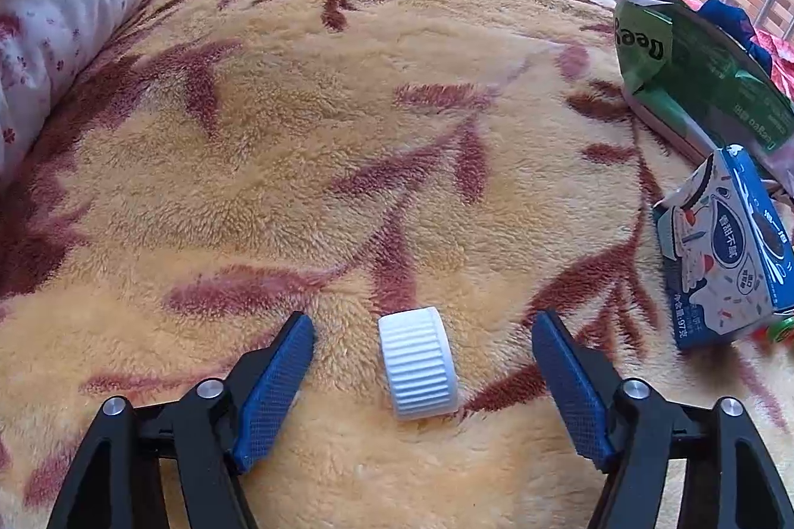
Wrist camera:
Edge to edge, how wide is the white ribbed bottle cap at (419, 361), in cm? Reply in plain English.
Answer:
Measured across, the white ribbed bottle cap at (419, 361) comes to 1.7 centimetres.
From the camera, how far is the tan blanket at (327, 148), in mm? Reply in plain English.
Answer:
The distance between the lens and the tan blanket at (327, 148) is 149 millimetres.
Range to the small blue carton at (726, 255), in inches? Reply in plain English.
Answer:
The small blue carton at (726, 255) appears at a camera distance of 4.1 inches.
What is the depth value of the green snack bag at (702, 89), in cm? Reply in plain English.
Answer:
The camera sees the green snack bag at (702, 89) at a depth of 17.5 centimetres.
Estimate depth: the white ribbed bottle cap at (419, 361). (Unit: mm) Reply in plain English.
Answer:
From the viewpoint of this photo, the white ribbed bottle cap at (419, 361) is 85 millimetres away.
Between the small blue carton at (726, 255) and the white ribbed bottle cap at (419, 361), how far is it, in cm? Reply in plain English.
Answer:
The Euclidean distance from the white ribbed bottle cap at (419, 361) to the small blue carton at (726, 255) measures 11.9 centimetres.
